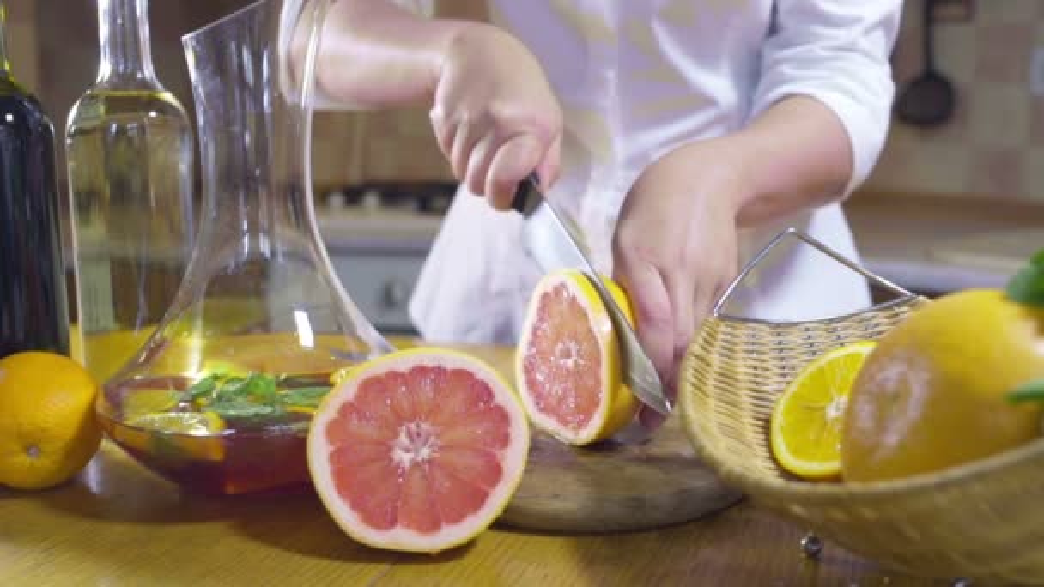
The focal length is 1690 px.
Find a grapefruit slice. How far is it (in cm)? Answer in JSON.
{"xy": [418, 450], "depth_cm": 90.9}
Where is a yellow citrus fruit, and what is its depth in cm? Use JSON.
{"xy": [574, 361], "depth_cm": 108.5}
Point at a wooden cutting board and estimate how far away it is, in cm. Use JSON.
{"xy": [610, 478], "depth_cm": 97.7}
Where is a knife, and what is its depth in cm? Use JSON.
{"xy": [620, 325], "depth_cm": 102.7}
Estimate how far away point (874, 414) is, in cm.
80.6
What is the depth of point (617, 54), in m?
1.435
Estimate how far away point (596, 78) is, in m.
1.448
